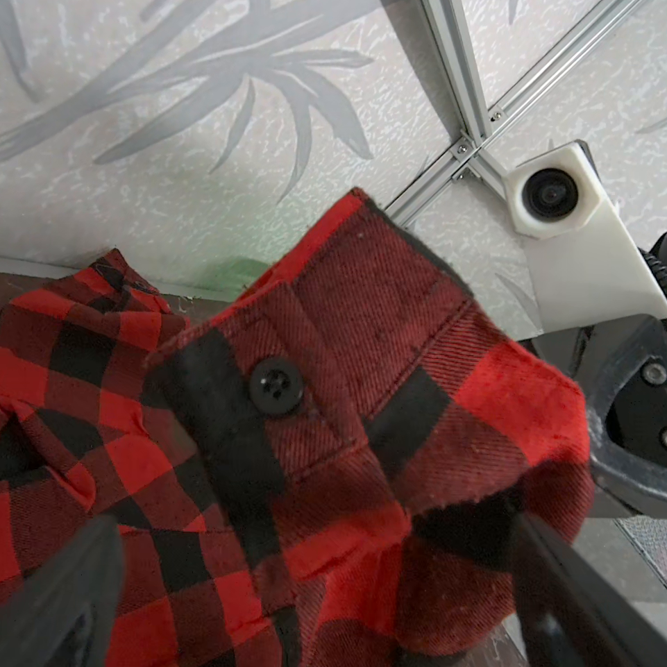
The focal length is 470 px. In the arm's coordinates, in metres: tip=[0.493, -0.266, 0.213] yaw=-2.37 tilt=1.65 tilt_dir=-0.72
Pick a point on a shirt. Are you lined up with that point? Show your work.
Shirt: at (301, 408)
Spot straight below the gripper: (294, 558)
Offset right in the picture ≈ -0.015 m
Offset up in the picture ≈ 0.016 m
Picture right, in the arm's axes = (cos(yaw), sin(yaw)) = (cos(-2.37), sin(-2.37)) = (-0.717, -0.697)
Picture up, in the arm's axes = (-sin(yaw), cos(yaw)) = (0.697, -0.717)
Move = offset right * picture right + offset up * picture up = -0.015 * (-0.717, -0.697) + 0.016 * (0.697, -0.717) = (0.022, -0.001) m
Goal = tip + move = (0.493, -0.266) + (0.022, -0.001) = (0.515, -0.267) m
Length of the move = sqrt(0.022^2 + (-0.001)^2) = 0.022 m
Lined up (within 0.02 m)? 0.022 >= 0.02, so no
